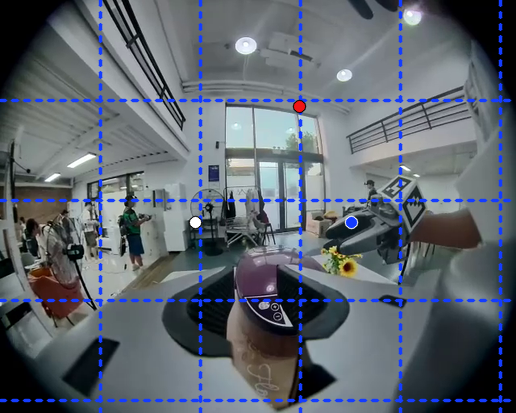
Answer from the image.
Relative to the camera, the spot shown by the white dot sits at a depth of 10 ft.
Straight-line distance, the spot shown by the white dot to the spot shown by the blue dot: 11 ft.
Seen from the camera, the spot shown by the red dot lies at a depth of 12 ft.
